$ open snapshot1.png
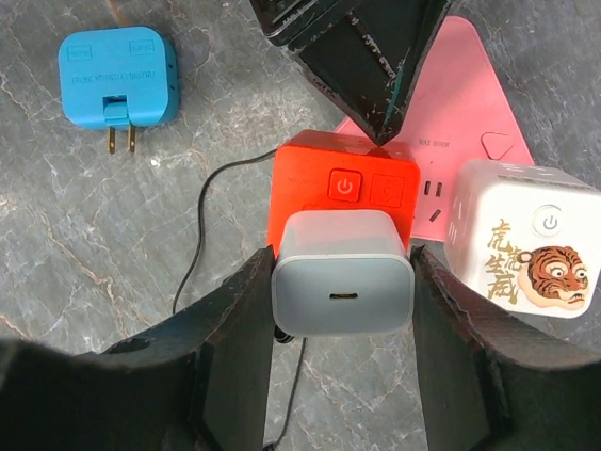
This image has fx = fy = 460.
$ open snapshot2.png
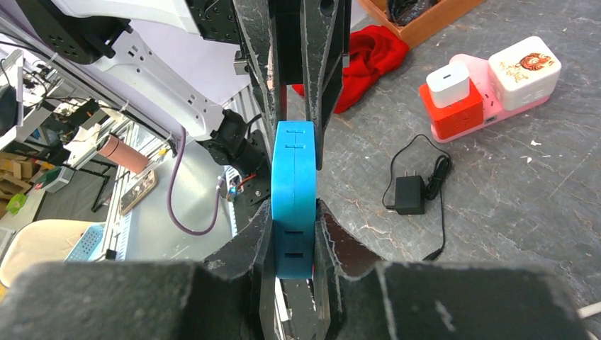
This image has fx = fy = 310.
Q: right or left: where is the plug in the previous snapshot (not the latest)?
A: left
